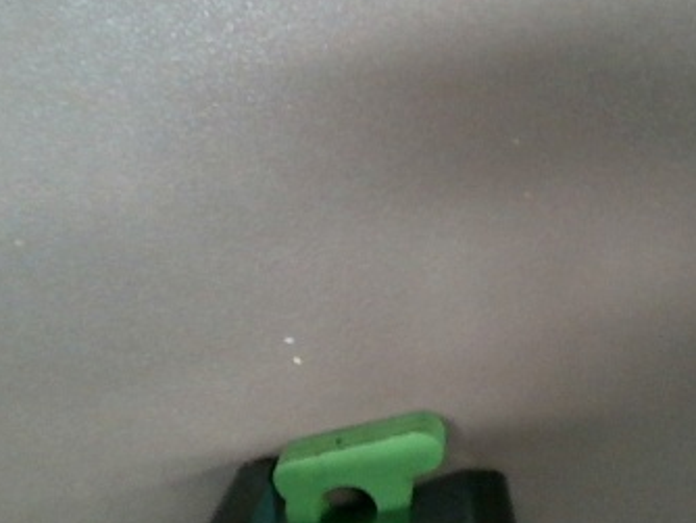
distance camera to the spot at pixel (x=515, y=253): 142 millimeters
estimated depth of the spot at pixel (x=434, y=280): 145 millimeters
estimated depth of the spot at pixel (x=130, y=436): 163 millimeters
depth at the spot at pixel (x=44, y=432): 165 millimeters
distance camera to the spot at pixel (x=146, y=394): 160 millimeters
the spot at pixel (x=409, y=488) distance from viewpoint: 148 millimeters
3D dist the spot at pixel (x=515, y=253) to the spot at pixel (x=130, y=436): 83 millimeters
